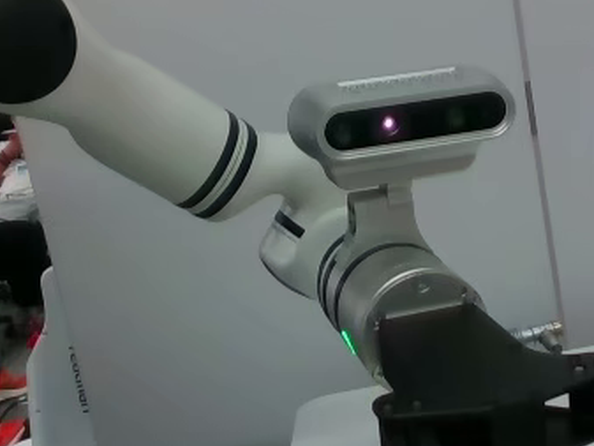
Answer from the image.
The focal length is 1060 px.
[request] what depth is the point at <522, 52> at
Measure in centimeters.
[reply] 82.7 centimeters
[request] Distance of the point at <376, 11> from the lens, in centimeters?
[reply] 82.7 centimeters
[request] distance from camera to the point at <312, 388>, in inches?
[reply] 35.2 inches
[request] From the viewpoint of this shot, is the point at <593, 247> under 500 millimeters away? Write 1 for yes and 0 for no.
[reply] 0
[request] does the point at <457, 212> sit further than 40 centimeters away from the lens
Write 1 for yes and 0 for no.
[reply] 1
